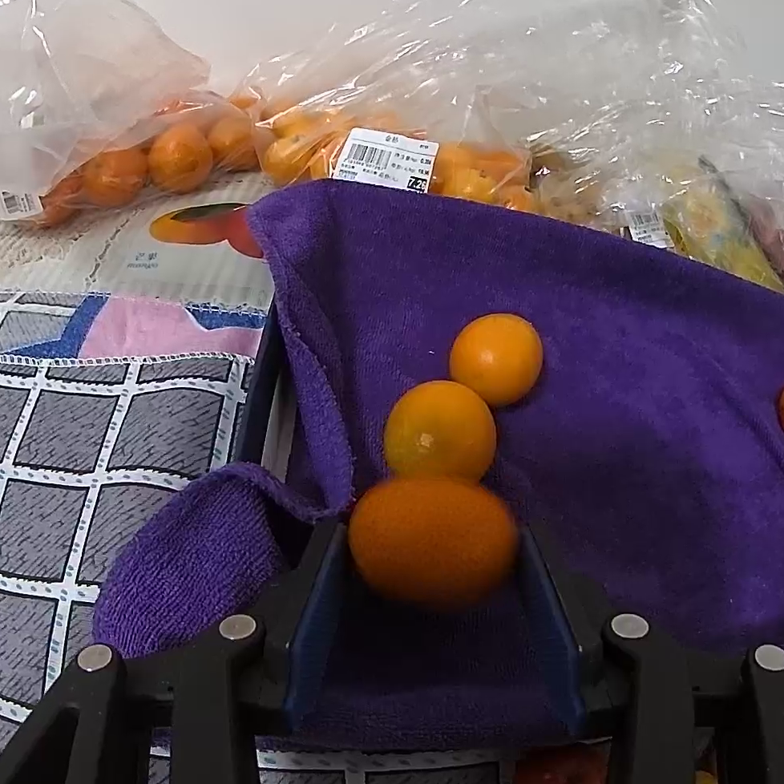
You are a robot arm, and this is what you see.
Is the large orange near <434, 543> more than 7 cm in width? no
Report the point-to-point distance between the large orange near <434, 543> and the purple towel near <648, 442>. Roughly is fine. about 13 cm
